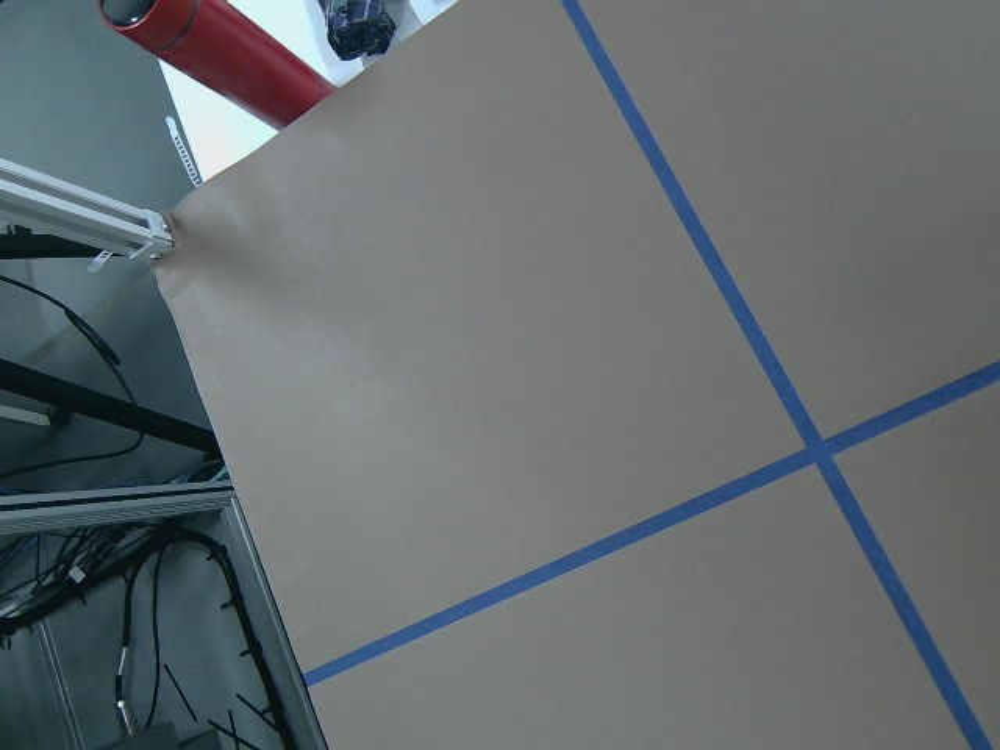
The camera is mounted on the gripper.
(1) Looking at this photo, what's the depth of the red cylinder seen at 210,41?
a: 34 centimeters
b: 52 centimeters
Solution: b
